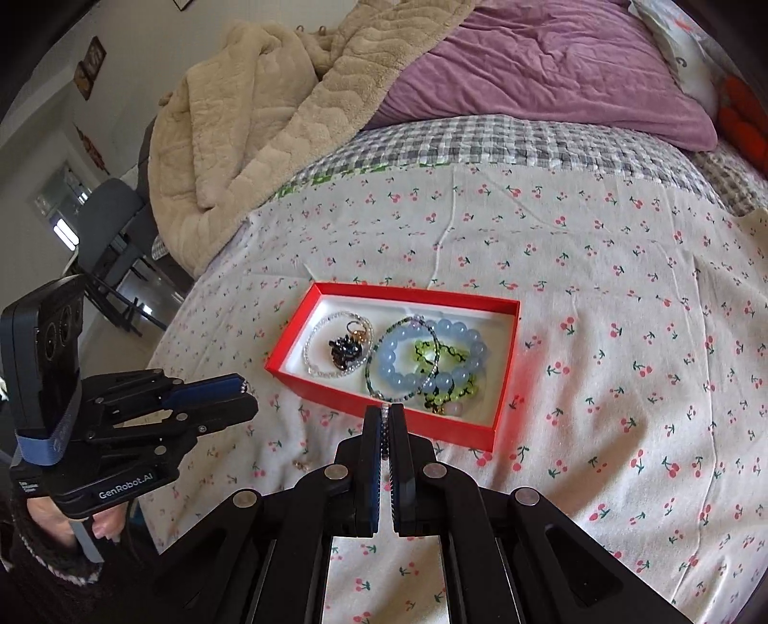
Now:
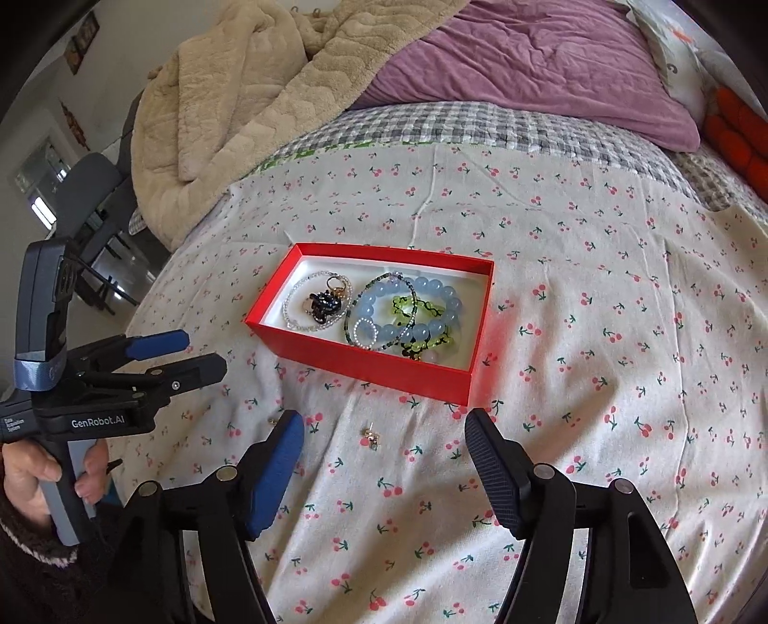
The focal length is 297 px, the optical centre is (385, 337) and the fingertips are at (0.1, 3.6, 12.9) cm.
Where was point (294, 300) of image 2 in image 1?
[314, 343]
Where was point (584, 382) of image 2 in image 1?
[613, 423]
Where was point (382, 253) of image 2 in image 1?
[403, 293]
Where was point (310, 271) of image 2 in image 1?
[330, 311]
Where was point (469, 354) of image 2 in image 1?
[494, 401]
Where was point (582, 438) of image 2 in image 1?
[607, 485]
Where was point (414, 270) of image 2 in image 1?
[436, 311]
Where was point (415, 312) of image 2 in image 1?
[438, 360]
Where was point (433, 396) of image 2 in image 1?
[458, 443]
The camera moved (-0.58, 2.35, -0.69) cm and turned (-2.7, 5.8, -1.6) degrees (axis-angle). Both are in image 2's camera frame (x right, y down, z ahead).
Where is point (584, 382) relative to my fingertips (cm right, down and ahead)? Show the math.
Match in image 1: (613, 423)
Lens distortion: too large to triangulate
Depth by eye ≈ 17.9 cm
Right of the camera ≈ 14.5 cm
Down from the camera ≈ 3.3 cm
Offset = (right, down, depth) − fingertips = (14.5, 3.3, 17.9) − (0.1, 3.6, 12.9) = (14.4, -0.3, 5.0) cm
If I closed now, would that point be between the fingertips? no
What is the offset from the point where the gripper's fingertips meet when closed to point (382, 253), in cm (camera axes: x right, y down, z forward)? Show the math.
Match in image 1: (403, 293)
Lens distortion: too large to triangulate
Depth by eye ≈ 23.0 cm
Right of the camera ≈ -0.3 cm
Down from the camera ≈ -6.8 cm
Offset = (right, down, depth) − fingertips = (-0.3, -6.8, 23.0) − (0.1, 3.6, 12.9) = (-0.4, -10.4, 10.1) cm
If I closed now, would that point be between the fingertips? no
